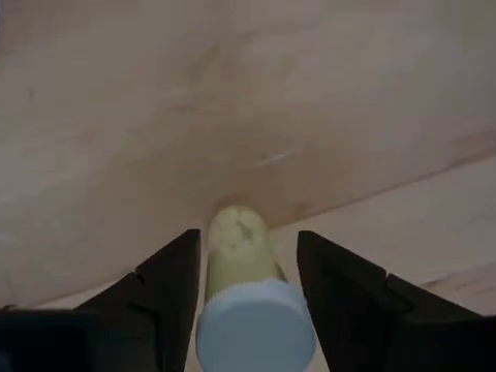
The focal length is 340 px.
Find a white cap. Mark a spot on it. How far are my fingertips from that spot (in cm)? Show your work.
Where the fingertips would meet: at (253, 247), depth ≈ 11.0 cm
White cap: at (255, 330), depth ≈ 8.1 cm
Ahead = object depth - fingertip depth = 8.1 - 11.0 = -2.9 cm
Right of the fingertips ≈ -0.2 cm
Down from the fingertips ≈ 1.5 cm
Distance = sqrt(ahead^2 + right^2 + down^2) = sqrt((-2.9)^2 + (-0.2)^2 + 1.5^2) = 3.3 cm
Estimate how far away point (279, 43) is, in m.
0.119
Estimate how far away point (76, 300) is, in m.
0.151
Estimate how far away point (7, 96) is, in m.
0.121
